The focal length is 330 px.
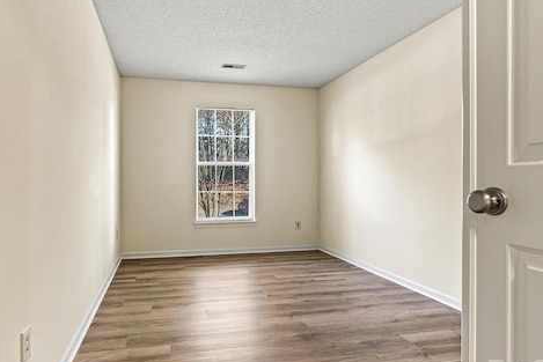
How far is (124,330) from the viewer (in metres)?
2.21

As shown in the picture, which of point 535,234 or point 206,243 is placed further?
point 206,243

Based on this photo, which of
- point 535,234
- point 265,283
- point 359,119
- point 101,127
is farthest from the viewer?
point 359,119

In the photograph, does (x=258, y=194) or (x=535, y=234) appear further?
(x=258, y=194)

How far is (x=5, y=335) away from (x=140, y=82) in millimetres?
3909

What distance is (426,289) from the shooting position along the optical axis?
320cm

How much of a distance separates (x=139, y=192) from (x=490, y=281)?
13.9 feet

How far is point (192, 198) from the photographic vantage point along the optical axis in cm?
462

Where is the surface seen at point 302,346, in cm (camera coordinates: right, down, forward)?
(19, 105, 212)

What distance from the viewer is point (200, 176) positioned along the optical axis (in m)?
4.72

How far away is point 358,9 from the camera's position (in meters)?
2.85

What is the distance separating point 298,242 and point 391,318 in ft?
8.13

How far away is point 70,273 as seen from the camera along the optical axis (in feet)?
5.90

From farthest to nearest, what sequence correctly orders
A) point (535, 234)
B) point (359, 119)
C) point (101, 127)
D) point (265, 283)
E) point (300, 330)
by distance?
point (359, 119) > point (265, 283) > point (101, 127) > point (300, 330) > point (535, 234)

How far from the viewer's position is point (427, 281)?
3.20 meters

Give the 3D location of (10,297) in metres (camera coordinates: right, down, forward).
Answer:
(-0.93, 0.42, 1.08)

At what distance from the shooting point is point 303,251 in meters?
4.97

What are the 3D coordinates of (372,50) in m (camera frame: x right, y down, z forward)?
(1.08, -1.43, 3.73)

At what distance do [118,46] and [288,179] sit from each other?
2901 millimetres

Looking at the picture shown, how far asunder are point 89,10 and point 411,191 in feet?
10.6

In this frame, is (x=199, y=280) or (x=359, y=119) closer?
(x=199, y=280)

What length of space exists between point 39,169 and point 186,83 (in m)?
3.48

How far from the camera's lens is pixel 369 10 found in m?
2.88
